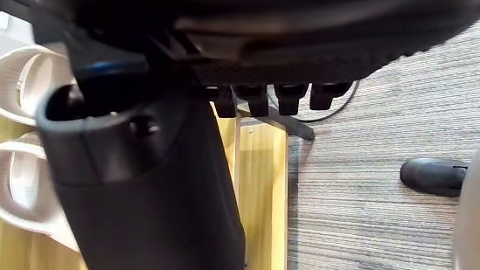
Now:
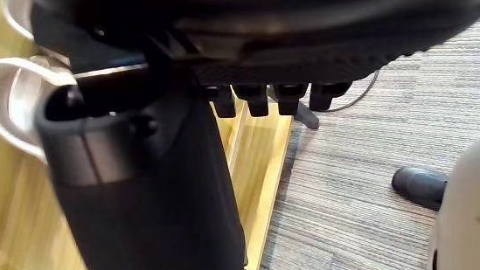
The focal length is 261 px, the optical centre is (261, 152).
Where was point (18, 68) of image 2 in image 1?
[12, 152]
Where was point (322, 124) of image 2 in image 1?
[317, 133]
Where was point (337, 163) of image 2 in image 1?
[341, 169]
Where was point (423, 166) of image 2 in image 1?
[428, 154]
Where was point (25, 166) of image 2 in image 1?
[36, 240]
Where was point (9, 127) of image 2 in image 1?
[12, 209]
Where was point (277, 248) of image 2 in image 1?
[301, 267]
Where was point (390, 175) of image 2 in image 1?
[397, 170]
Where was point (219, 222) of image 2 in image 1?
on the gripper
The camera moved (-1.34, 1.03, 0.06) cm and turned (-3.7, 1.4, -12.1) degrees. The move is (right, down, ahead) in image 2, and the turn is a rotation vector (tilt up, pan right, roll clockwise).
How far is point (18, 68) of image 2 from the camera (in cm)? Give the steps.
Same point in image 1: (12, 152)
Lens distortion: too large to triangulate
Depth by eye: about 22.5 cm
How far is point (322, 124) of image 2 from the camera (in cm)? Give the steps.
Same point in image 1: (317, 133)
Lens distortion: small
Without the rotation = (317, 133) rotated by (3.7, -1.4, 12.1) degrees = (315, 128)
Disparity in x = 315 - 322 = -7 px, too small to triangulate
Depth by eye: about 61.9 cm
